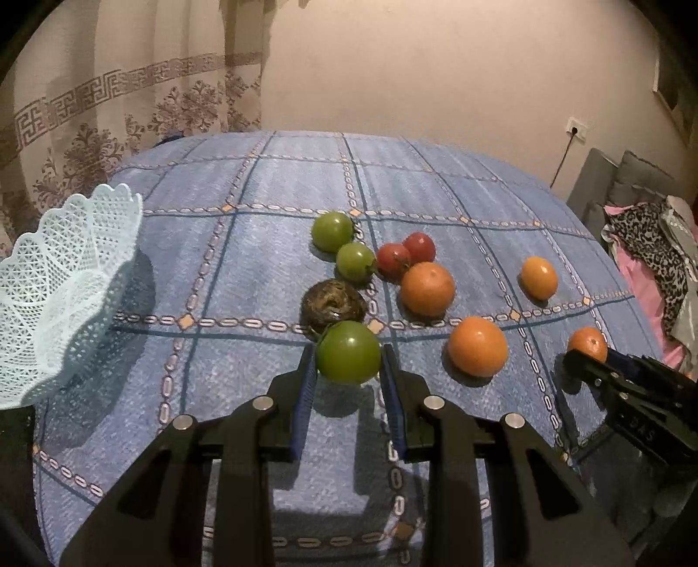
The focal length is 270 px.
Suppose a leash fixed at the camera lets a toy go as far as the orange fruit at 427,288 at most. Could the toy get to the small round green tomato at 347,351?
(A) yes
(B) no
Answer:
A
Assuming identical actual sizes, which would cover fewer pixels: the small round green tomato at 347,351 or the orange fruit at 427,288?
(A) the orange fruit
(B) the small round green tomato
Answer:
A
